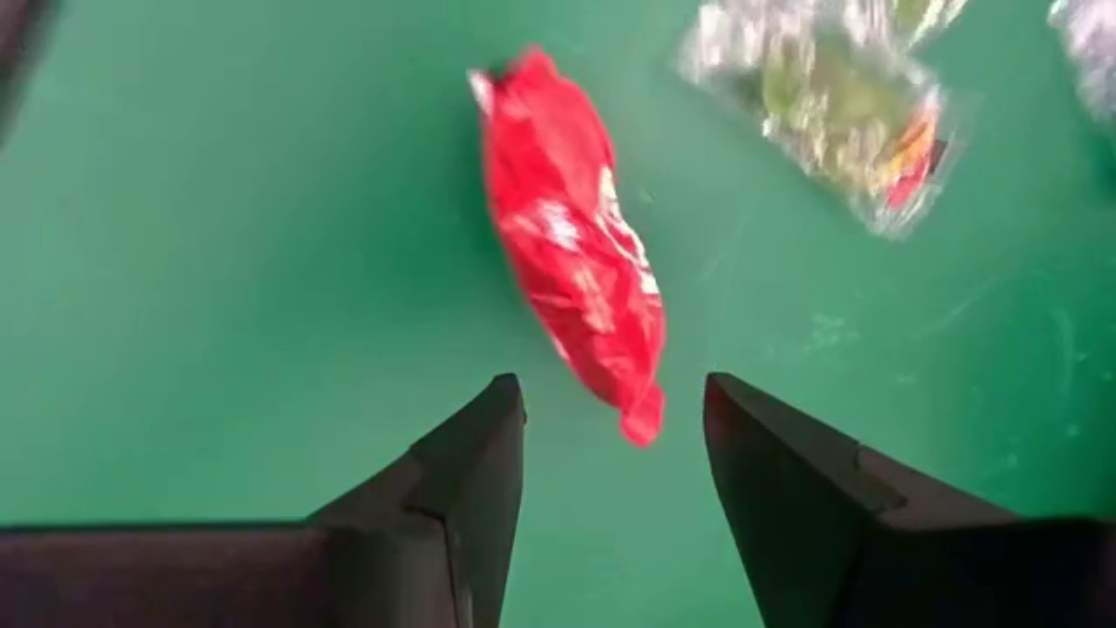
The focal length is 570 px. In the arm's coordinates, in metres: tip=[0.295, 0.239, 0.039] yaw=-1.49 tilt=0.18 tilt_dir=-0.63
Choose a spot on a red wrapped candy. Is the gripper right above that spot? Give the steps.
Red wrapped candy: at (567, 236)
Going straight down, the gripper lands at: (598, 387)
Offset right in the image ~ -0.007 m
Offset up in the image ~ 0.032 m
Image right, in the arm's axes = (cos(yaw), sin(yaw)) = (cos(-1.49), sin(-1.49)) = (0.081, -0.997)
Image up, in the arm's axes = (-sin(yaw), cos(yaw)) = (0.997, 0.081)
Move = offset right * image right + offset up * image up = -0.007 * (0.081, -0.997) + 0.032 * (0.997, 0.081) = (0.031, 0.010) m
Target = tip + move = (0.295, 0.239) + (0.031, 0.010) = (0.326, 0.249) m
Distance to move = sqrt(0.031**2 + 0.010**2) = 0.033 m
Lined up (within 0.02 m)? 0.033 >= 0.02, so no
